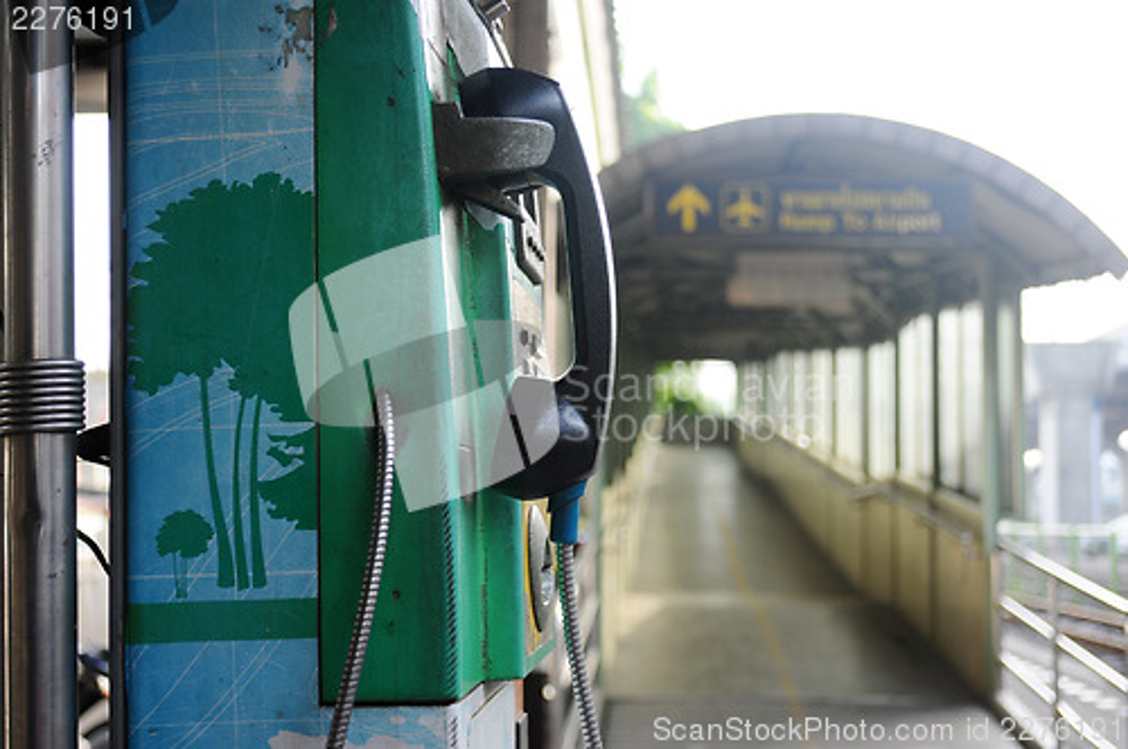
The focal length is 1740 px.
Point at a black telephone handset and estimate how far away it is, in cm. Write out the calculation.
Pixel: (589, 380)
Endpoints: (540, 77), (571, 488)
Size in pixels = √((571 − 540)² + (488 − 77)²) = 412 px
True size ≈ 21.0 cm
Distance = focal length × true size ÷ size in pixels = 1740 × 21.0 ÷ 412 = 88.7 cm
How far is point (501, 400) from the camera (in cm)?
86.6
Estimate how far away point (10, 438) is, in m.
0.800
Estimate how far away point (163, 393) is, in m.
0.830
